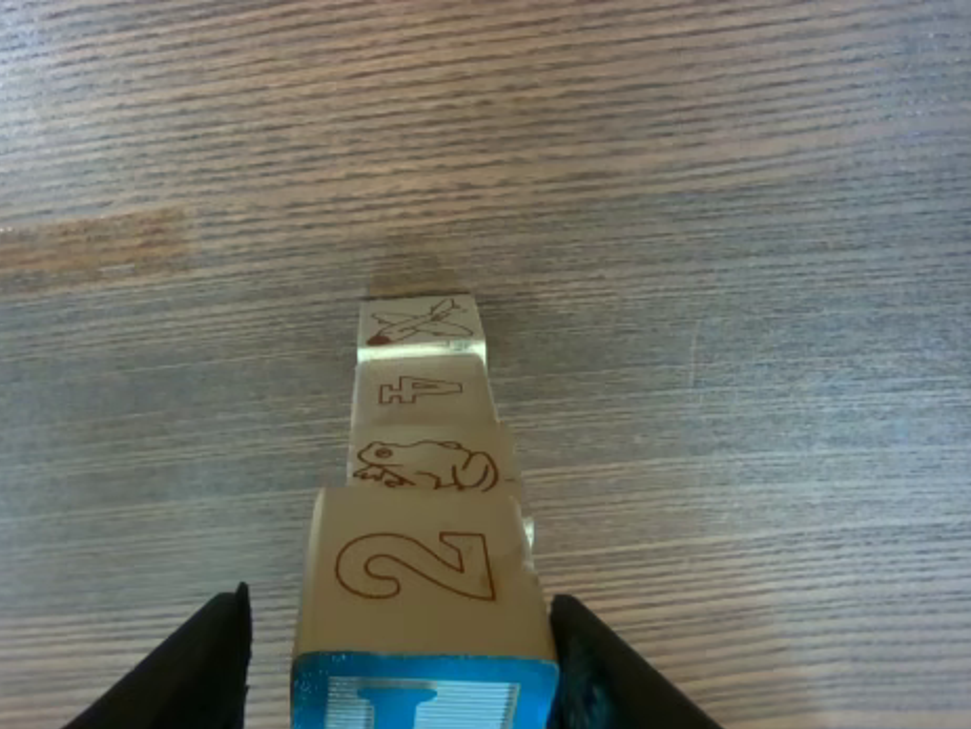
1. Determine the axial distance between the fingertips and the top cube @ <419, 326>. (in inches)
3.4 inches.
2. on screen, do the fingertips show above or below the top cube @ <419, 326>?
Below.
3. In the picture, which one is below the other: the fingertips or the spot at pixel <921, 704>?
The spot at pixel <921, 704>.
